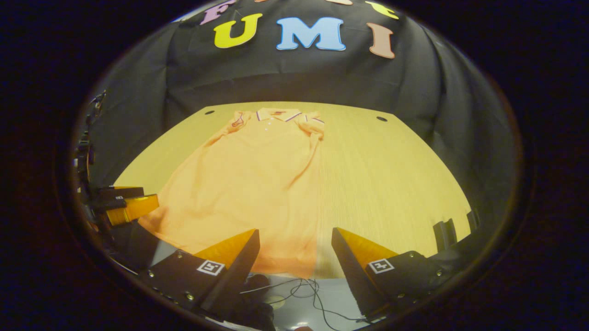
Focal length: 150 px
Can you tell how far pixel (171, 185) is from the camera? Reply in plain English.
The depth is 24.4cm.
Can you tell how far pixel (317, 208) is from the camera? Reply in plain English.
The depth is 23.4cm.
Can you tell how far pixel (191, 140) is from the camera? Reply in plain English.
The depth is 39.9cm.
